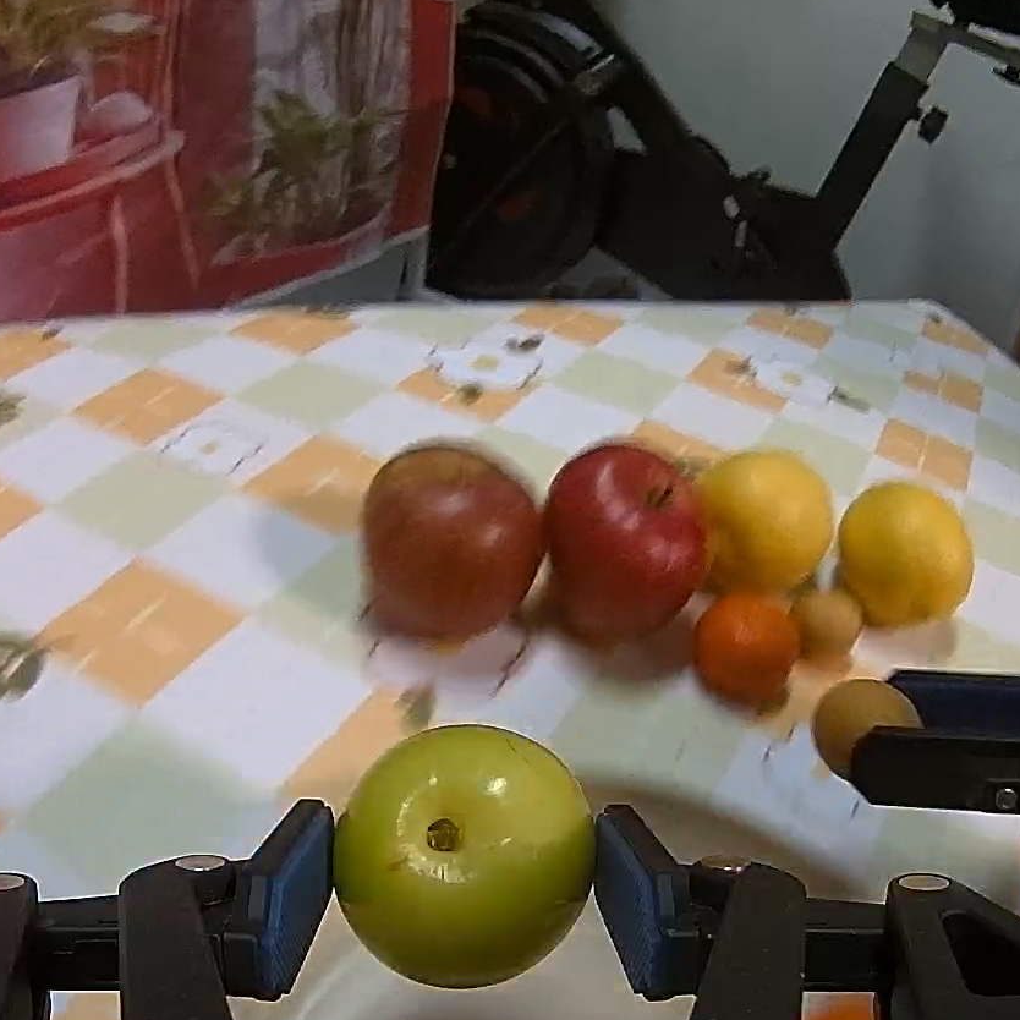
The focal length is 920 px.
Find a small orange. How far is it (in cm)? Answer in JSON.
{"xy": [745, 637], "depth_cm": 28.9}
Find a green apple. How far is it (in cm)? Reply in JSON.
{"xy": [466, 831], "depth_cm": 14.2}
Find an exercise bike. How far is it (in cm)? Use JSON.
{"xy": [535, 180], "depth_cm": 129.5}
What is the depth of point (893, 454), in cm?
43.6
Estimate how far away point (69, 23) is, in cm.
67.4
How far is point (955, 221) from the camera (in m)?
1.202
